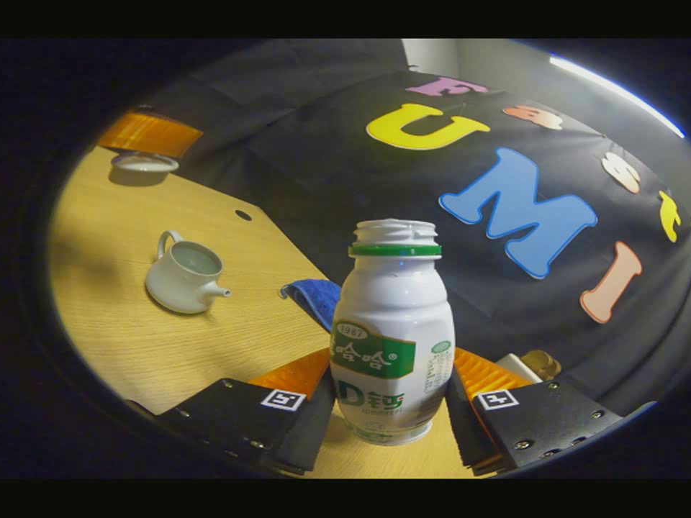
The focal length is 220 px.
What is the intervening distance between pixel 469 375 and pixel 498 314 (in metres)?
0.43

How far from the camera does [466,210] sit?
1.467ft

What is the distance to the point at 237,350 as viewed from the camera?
18.8 centimetres

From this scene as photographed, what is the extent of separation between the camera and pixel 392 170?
520mm

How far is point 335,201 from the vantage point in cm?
57.2

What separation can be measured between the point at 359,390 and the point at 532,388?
84 millimetres

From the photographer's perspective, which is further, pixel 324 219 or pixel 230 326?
pixel 324 219

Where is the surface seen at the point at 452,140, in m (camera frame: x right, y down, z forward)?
(0.278, -0.392, 0.462)

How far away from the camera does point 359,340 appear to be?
82 mm

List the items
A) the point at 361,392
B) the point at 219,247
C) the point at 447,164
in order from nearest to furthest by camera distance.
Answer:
the point at 361,392 < the point at 219,247 < the point at 447,164

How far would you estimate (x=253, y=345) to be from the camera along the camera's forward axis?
212 millimetres

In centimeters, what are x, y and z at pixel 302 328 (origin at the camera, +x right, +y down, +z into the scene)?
(-6.8, 11.8, 31.3)

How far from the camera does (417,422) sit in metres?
0.08

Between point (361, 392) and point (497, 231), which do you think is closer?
point (361, 392)

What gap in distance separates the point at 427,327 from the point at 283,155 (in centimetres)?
68.8

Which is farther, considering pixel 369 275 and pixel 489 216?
pixel 489 216

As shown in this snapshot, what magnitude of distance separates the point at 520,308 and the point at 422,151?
20.71 inches

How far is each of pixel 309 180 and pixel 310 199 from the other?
0.260ft

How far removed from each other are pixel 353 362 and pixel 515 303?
19.58 inches

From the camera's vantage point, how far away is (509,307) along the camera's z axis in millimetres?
388

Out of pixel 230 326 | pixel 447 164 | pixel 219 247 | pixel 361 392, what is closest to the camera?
pixel 361 392

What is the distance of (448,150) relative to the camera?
0.47m

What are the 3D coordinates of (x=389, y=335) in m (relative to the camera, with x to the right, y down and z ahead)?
(0.016, 0.033, 0.077)
